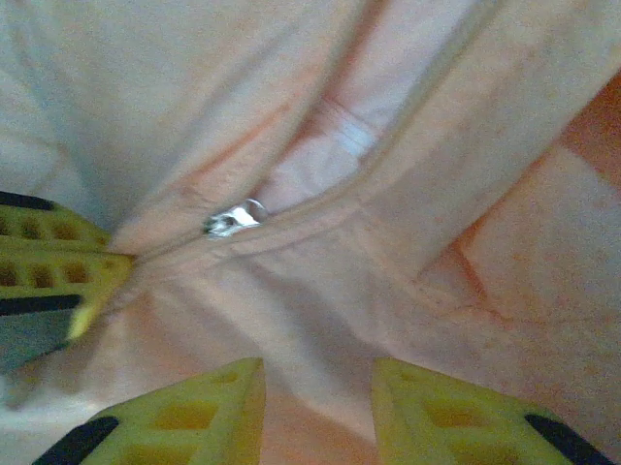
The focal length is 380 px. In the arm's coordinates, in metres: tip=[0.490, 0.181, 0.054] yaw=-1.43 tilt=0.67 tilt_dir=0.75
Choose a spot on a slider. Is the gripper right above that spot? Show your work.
Slider: at (231, 219)
Going straight down, the gripper lands at: (354, 352)
Error right in the picture ≈ -0.044 m
Error up in the picture ≈ 0.044 m
Picture right, in the arm's axes = (cos(yaw), sin(yaw)) = (cos(-1.43), sin(-1.43)) = (0.140, -0.990)
Picture up, in the arm's axes = (-sin(yaw), cos(yaw)) = (0.990, 0.140)
Move = error right * picture right + error up * picture up = -0.044 * (0.140, -0.990) + 0.044 * (0.990, 0.140) = (0.037, 0.050) m
Goal = tip + move = (0.490, 0.181) + (0.037, 0.050) = (0.527, 0.231) m
Distance to move = sqrt(0.037^2 + 0.050^2) = 0.062 m
Lined up (within 0.02 m)? 0.062 >= 0.02, so no
